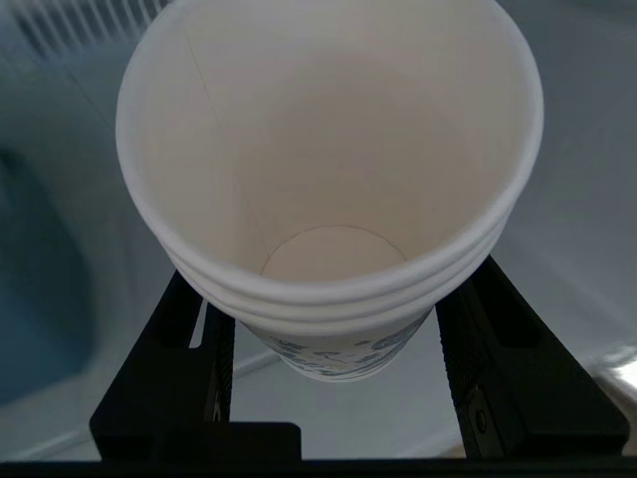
Question: farther from camera: point (405, 390) or the cup near (328, 166)?
Answer: point (405, 390)

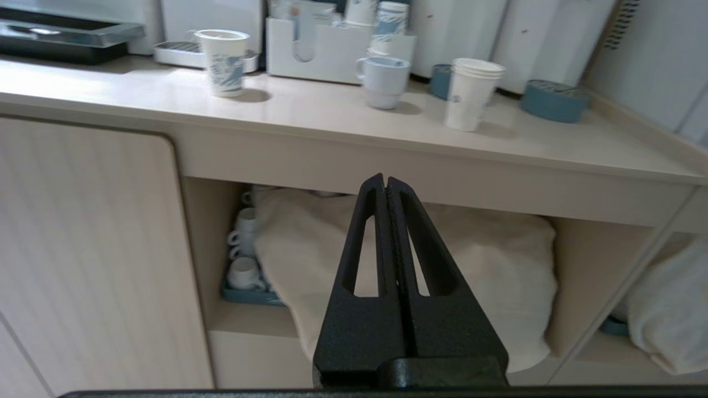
Question: farther from camera: the counter near (332, 118) or the draped cream cloth near (469, 260)?
Answer: draped cream cloth

